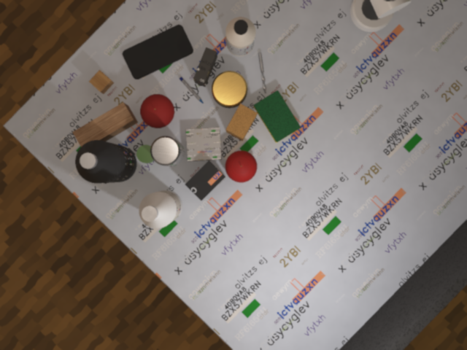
How far into the scene is the cap @ [144, 154], counting from the camera?
about 1.43 metres
How far into the scene is the sponge @ [276, 116], counting from the camera?
about 1.44 metres
How far into the scene is the box @ [241, 122], counting from the camera?
about 1.38 metres
How far into the scene is the spot at pixel [12, 144], counting from the camera?
about 2.38 metres
How far into the scene is the spot at pixel [106, 138], counting from the camera?
about 1.44 metres
How far into the scene is the spot at pixel [106, 312], counting from the camera?
about 2.38 metres
Any idea how far the cap @ [144, 154] is from the spot at pixel [12, 144]?
about 1.15 metres
